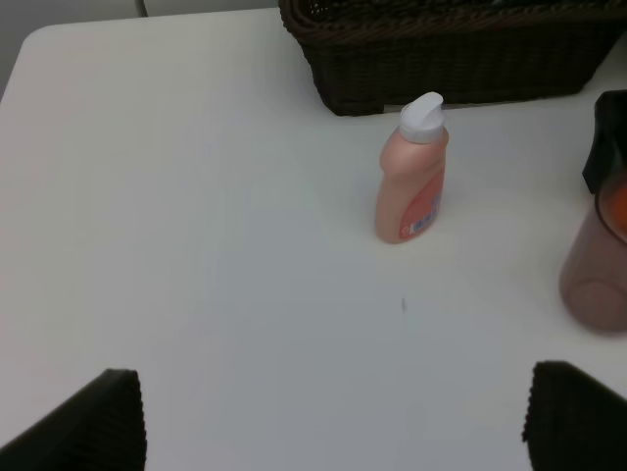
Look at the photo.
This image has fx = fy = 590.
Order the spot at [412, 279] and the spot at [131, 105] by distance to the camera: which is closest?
The spot at [412, 279]
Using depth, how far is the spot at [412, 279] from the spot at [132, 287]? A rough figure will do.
Approximately 0.21 m
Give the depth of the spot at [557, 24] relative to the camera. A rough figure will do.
Approximately 0.46 m
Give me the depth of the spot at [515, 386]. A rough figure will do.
Approximately 0.38 m
